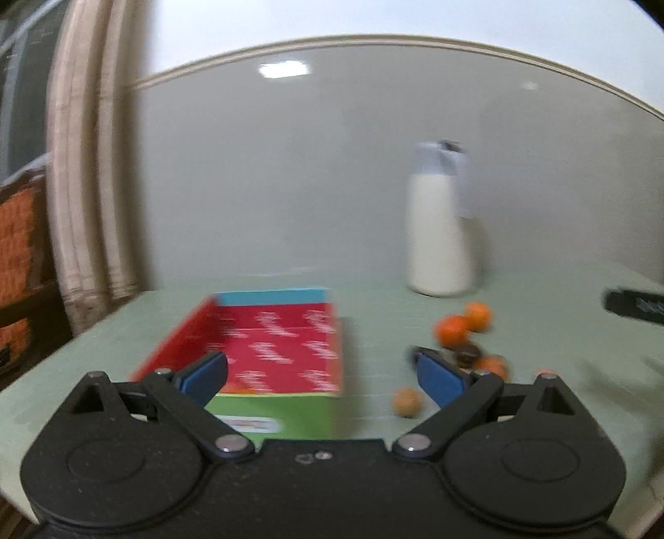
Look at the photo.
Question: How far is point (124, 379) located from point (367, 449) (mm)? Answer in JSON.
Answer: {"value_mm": 346}

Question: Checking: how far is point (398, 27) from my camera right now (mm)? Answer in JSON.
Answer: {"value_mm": 509}

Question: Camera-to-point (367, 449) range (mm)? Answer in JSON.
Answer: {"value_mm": 59}

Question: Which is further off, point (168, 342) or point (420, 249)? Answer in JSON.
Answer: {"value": "point (420, 249)"}

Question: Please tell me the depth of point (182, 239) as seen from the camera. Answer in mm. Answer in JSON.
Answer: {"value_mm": 653}

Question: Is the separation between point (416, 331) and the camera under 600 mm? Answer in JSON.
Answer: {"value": true}

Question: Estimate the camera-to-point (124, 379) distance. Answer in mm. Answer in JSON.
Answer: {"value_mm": 292}

